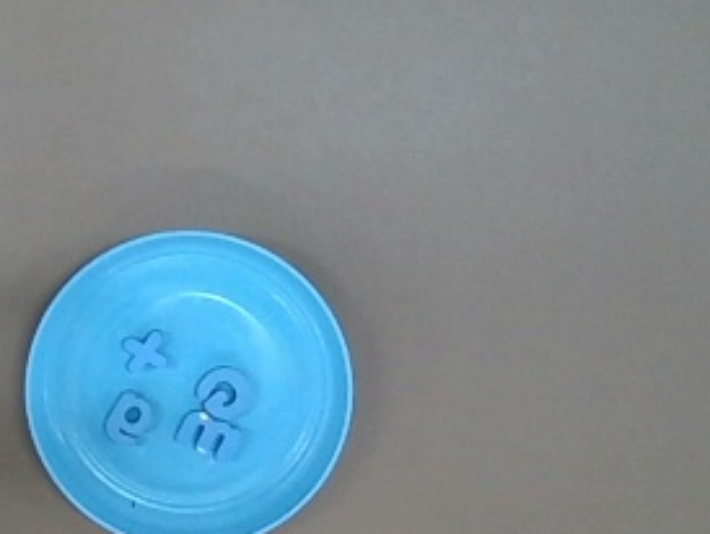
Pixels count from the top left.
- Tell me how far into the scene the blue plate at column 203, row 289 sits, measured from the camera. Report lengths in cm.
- 61.0 cm
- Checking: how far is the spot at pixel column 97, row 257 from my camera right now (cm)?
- 60.4 cm
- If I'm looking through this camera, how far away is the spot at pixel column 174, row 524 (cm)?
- 60.8 cm
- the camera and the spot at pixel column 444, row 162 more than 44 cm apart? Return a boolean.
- true
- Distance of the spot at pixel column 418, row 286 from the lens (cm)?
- 63.4 cm
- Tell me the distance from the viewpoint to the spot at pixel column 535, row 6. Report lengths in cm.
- 62.7 cm
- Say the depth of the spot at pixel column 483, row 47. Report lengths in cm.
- 62.5 cm
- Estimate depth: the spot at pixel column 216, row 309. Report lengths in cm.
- 61.2 cm
